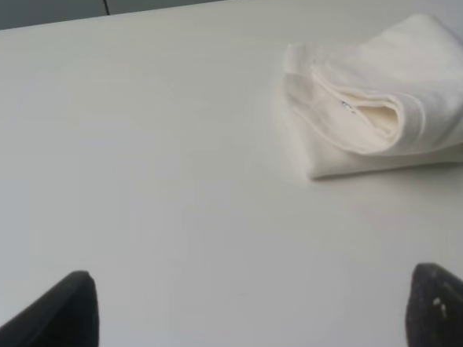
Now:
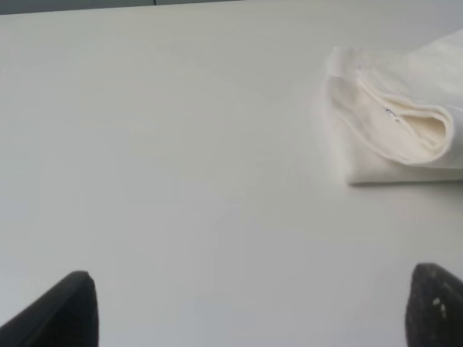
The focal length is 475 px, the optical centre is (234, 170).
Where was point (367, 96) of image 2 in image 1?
[323, 91]
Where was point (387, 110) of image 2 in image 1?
[342, 102]
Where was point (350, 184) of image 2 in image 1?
[312, 178]
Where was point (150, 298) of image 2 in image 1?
[120, 311]
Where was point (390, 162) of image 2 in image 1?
[348, 154]
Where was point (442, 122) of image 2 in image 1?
[393, 110]
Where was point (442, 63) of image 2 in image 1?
[393, 52]
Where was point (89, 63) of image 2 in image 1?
[42, 79]
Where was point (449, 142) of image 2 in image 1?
[401, 129]
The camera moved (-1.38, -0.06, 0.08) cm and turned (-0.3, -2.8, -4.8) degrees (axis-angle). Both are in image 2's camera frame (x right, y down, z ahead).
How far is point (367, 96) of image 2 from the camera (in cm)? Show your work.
In image 1: (323, 91)
Lens distortion: small
With the camera's turn undone = (323, 91) rotated by (0.3, 2.8, 4.8) degrees = (354, 96)
Parallax in x = 354 - 367 = -13 px
Pixels from centre = 354 - 234 = 120 px
Depth = (focal length × move right - pixels from centre × move ahead) / parallax = (475 × (-1.38) - 120 × 0.08) / (-13) = (-655.5 - 9.6) / (-13) = -665.1 / (-13) = 51.2 cm
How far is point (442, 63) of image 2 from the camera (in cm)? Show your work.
In image 1: (393, 52)
Lens distortion: small
With the camera's turn undone = (393, 52) rotated by (0.3, 2.8, 4.8) degrees = (429, 62)
Parallax in x = 429 - 442 = -13 px
Pixels from centre = 429 - 234 = 195 px
Depth = (focal length × move right - pixels from centre × move ahead) / parallax = (475 × (-1.38) - 195 × 0.08) / (-13) = (-655.5 - 15.6) / (-13) = -671.1 / (-13) = 51.6 cm
